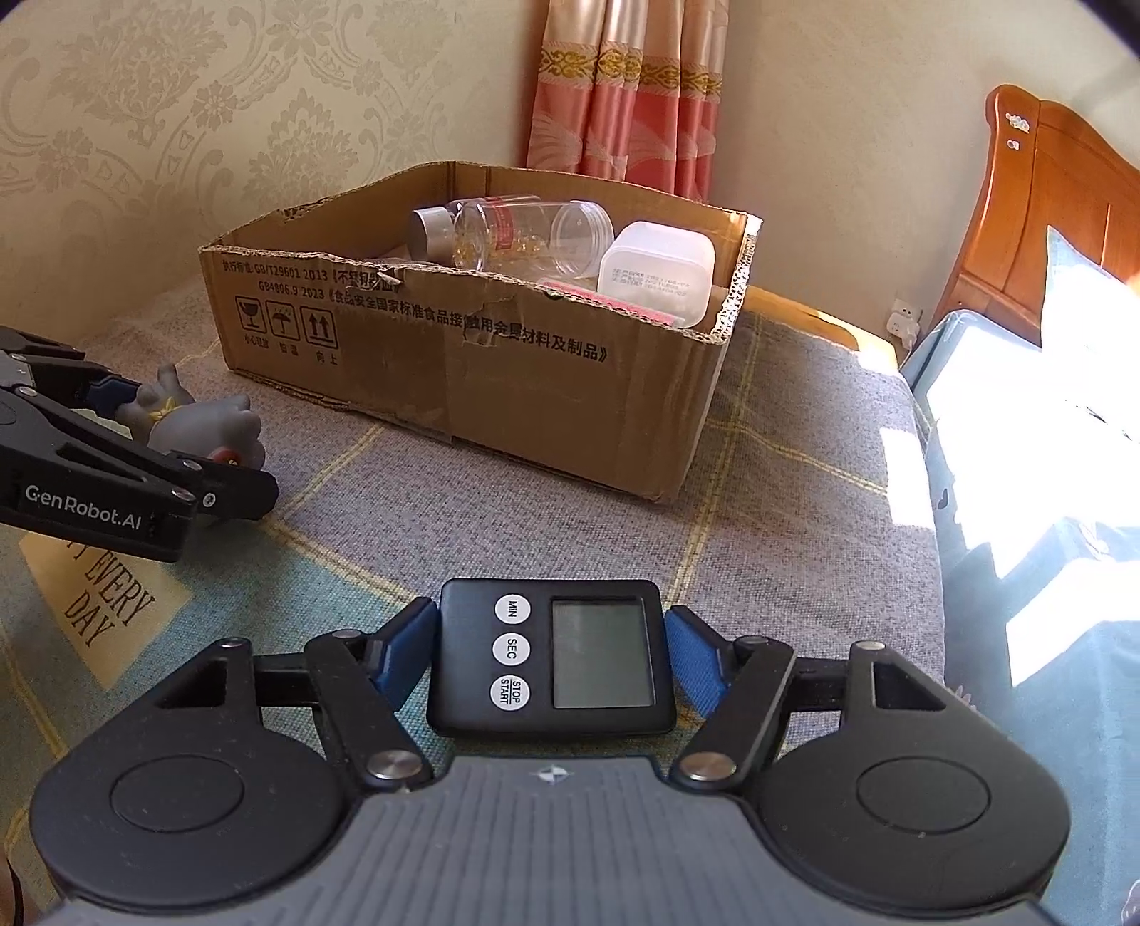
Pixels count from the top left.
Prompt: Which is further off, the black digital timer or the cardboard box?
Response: That would be the cardboard box.

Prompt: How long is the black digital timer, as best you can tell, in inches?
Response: Estimated 2.3 inches.

